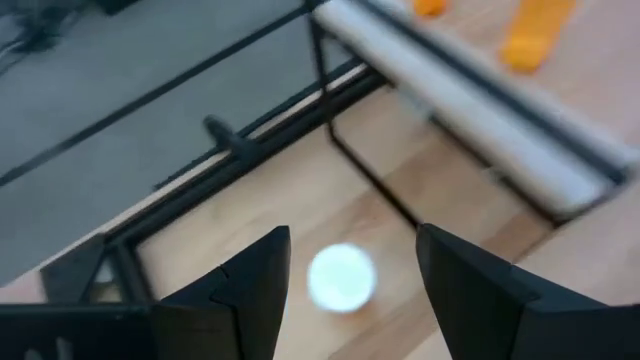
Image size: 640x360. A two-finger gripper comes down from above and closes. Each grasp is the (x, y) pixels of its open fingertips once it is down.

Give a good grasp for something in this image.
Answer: [[300, 299], [383, 270]]

